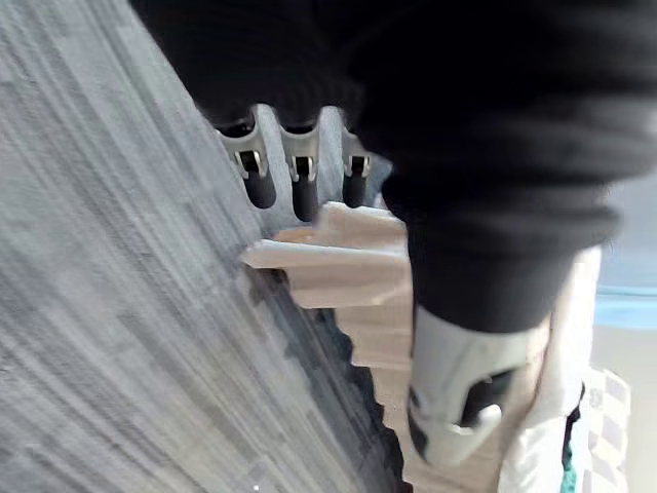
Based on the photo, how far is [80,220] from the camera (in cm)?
54.6

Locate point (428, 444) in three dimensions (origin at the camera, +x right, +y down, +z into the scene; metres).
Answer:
(0.024, 0.050, 0.083)

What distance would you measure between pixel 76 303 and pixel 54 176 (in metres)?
0.219

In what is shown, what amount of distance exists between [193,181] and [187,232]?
0.375 ft

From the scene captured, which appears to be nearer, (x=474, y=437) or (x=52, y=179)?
(x=474, y=437)

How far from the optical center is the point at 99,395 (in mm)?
581

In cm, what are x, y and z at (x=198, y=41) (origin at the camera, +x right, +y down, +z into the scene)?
(-2.9, -4.5, 6.5)

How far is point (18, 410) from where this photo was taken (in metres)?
0.487

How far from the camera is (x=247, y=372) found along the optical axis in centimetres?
83.5

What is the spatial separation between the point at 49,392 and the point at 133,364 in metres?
0.132

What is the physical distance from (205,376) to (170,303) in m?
0.205

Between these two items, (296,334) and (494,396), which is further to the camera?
(296,334)

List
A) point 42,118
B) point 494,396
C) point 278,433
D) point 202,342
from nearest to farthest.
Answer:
point 494,396 → point 42,118 → point 202,342 → point 278,433

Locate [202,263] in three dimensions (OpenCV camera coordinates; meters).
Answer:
(-0.312, 0.017, 0.719)

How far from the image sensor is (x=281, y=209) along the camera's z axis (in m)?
0.852

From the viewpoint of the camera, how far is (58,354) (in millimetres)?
528

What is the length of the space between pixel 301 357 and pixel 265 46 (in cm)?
97.8

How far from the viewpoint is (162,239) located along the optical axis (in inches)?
25.67

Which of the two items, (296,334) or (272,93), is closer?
(272,93)

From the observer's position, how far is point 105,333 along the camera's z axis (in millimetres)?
585

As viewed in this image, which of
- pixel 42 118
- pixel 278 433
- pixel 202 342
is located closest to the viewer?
pixel 42 118

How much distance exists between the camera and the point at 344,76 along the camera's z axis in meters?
0.063

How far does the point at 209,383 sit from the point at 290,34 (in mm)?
840
